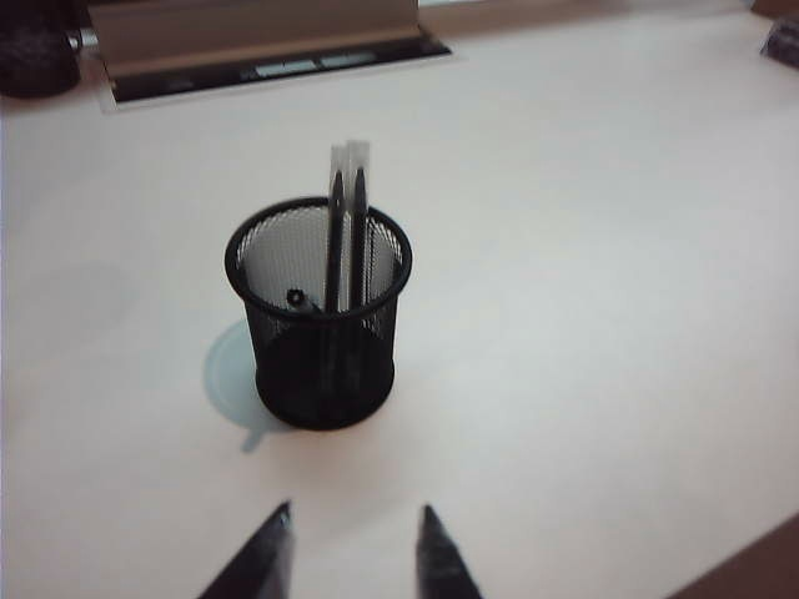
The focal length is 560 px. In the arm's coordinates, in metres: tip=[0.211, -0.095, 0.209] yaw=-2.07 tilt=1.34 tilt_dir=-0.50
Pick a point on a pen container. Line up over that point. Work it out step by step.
Pen container: at (322, 361)
Going straight down, the gripper lands: below the picture
Gap right in the picture ≈ -0.034 m
Gap up in the picture ≈ 0.142 m
Picture right, in the arm's axes = (cos(yaw), sin(yaw)) = (cos(-2.07), sin(-2.07)) = (-0.479, -0.878)
Picture up, in the arm's axes = (-sin(yaw), cos(yaw)) = (0.878, -0.479)
Move = gap right × picture right + gap up × picture up = -0.034 × (-0.479, -0.878) + 0.142 × (0.878, -0.479) = (0.141, -0.038) m
Goal = tip + move = (0.211, -0.095) + (0.141, -0.038) = (0.352, -0.133) m
Distance to move = √(0.141² + (-0.038)²) = 0.146 m
Lined up already (within 0.02 m)? 0.146 ≥ 0.02, so no
